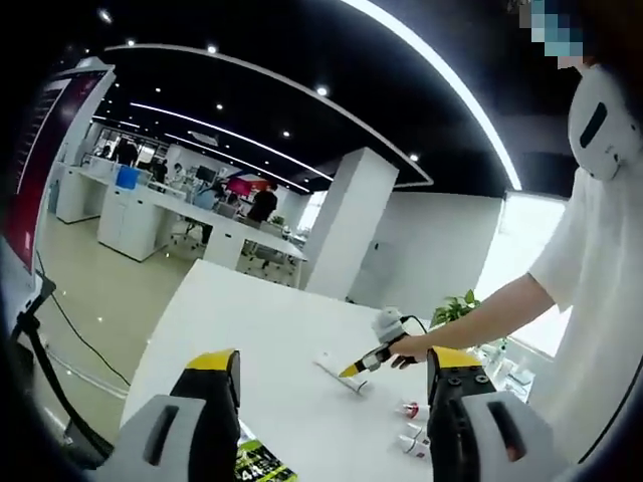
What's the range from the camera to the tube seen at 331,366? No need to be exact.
Looks like 22 inches.
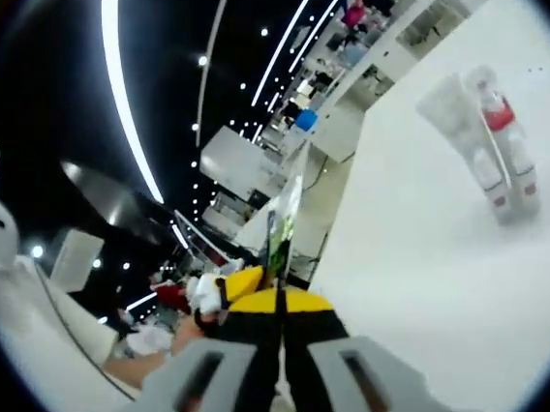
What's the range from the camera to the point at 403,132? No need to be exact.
Looks like 19 inches.
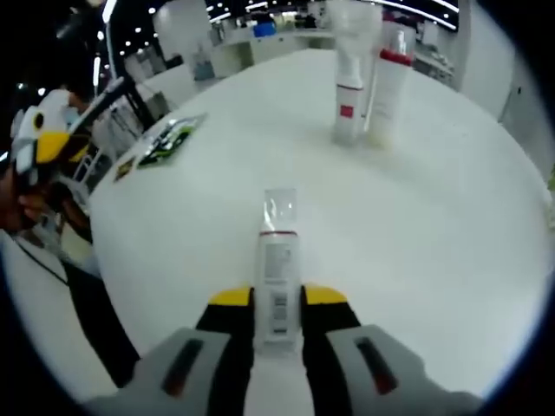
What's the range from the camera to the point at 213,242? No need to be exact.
Looks like 7 inches.
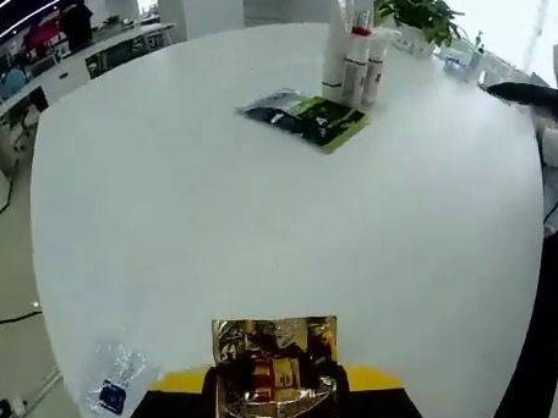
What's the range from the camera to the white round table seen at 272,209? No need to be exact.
Looks like 9 inches.
